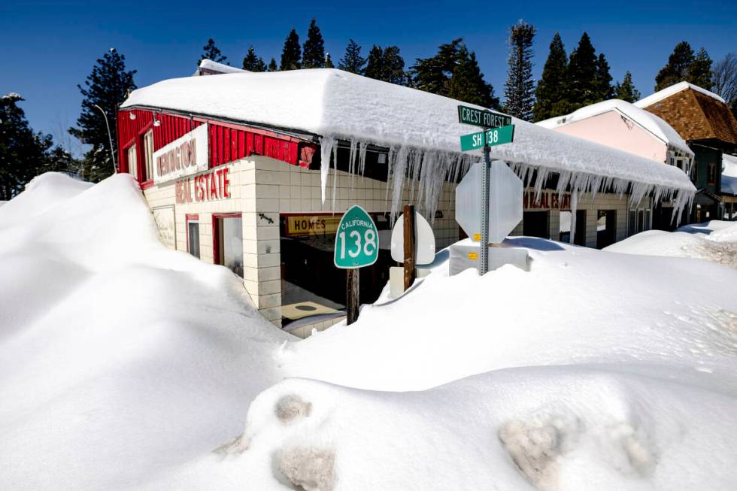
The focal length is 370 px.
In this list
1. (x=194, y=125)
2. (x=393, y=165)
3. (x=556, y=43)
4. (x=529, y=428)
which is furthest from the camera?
(x=556, y=43)

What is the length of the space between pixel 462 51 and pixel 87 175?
3635 cm

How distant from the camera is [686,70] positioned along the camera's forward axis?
129ft

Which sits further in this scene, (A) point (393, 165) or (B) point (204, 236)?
(B) point (204, 236)

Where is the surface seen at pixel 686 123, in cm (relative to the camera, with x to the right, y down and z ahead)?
(1758, -673, 2056)

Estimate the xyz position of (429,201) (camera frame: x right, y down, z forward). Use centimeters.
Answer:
(128, -91, 781)

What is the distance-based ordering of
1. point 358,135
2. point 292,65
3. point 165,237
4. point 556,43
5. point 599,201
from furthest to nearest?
point 292,65 → point 556,43 → point 599,201 → point 165,237 → point 358,135

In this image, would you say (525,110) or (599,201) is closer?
(599,201)

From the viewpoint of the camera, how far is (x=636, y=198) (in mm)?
13828

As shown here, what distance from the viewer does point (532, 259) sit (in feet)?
15.3

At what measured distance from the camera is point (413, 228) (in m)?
5.86

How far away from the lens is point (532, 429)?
1771 mm

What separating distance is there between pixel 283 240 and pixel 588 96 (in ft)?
119

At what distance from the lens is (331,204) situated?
260 inches

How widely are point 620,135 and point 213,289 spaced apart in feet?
64.0

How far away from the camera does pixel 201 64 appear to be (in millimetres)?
14625

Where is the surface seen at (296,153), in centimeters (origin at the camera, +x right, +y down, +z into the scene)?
(-96, -124, 500)

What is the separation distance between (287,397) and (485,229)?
335cm

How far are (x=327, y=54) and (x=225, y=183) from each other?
49.9 metres

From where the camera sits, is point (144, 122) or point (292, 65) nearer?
point (144, 122)

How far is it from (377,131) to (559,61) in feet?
126

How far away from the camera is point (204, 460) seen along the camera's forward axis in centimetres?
215

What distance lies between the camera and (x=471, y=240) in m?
5.12
